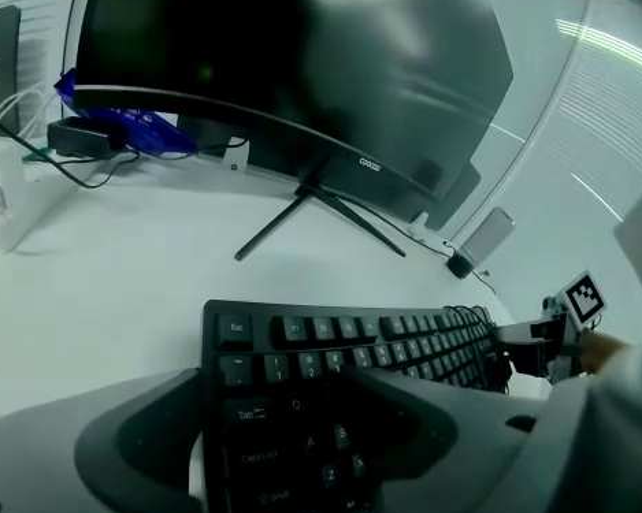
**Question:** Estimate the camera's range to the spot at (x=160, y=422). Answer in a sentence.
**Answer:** The range from the camera to the spot at (x=160, y=422) is 0.049 metres.

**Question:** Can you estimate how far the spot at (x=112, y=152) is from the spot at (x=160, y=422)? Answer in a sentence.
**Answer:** As the crow flies, the spot at (x=160, y=422) to the spot at (x=112, y=152) is 0.272 metres.

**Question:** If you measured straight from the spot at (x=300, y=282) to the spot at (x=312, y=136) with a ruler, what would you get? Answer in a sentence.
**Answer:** As the crow flies, the spot at (x=300, y=282) to the spot at (x=312, y=136) is 0.150 metres.

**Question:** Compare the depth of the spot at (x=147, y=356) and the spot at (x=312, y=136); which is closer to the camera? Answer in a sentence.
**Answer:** Of the two, the spot at (x=147, y=356) and the spot at (x=312, y=136), the one nearest the camera is the spot at (x=147, y=356).

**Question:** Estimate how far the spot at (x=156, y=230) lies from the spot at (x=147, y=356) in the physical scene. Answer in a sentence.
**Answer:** A straight line from the spot at (x=147, y=356) to the spot at (x=156, y=230) would be 0.124 metres long.

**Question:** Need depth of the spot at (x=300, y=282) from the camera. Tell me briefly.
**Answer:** The spot at (x=300, y=282) is at a depth of 0.208 metres.

